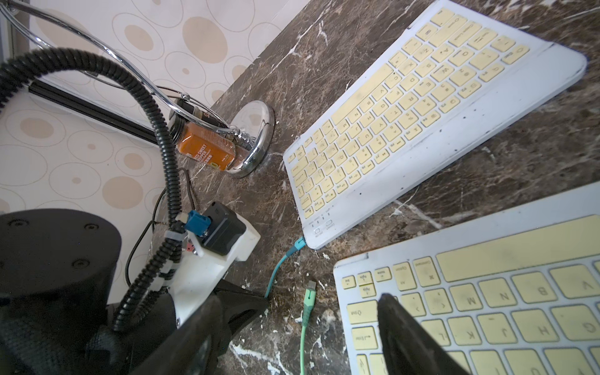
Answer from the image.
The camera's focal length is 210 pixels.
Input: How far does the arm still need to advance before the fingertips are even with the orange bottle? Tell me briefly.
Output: About 274 millimeters along the axis.
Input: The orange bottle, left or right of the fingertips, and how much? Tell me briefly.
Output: Should be 155 millimeters to the left.
